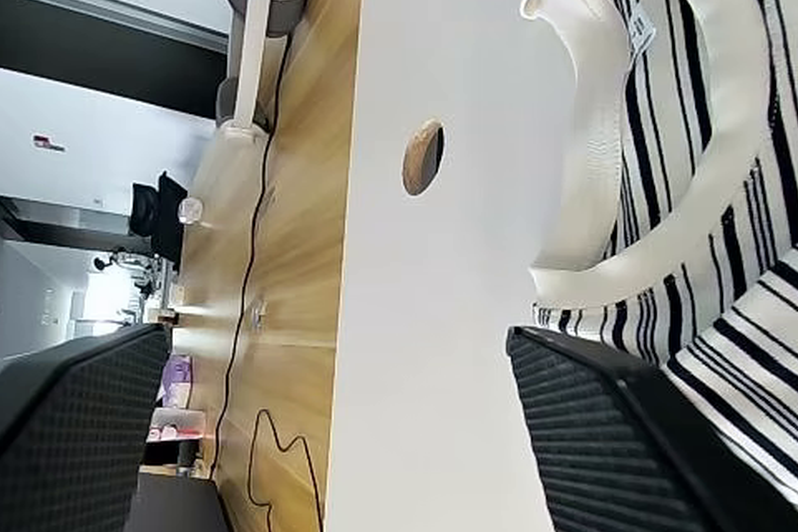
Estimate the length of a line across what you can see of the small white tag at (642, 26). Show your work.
Actual size ≈ 1.7 cm
Endpoints: (642, 7), (642, 53)
Size in pixels = 53 - 7 = 46 px
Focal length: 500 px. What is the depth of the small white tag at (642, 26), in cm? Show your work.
Distance from the camera = focal length * actual size / size in pixels = 500 * 1.7 / 46 = 18.5 cm
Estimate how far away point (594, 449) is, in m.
0.070
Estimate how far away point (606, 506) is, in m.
0.068
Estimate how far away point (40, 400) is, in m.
0.062
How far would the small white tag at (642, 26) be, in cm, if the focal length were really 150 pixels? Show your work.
Distance from the camera = focal length * actual size / size in pixels = 150 * 1.7 / 46 = 5.5 cm
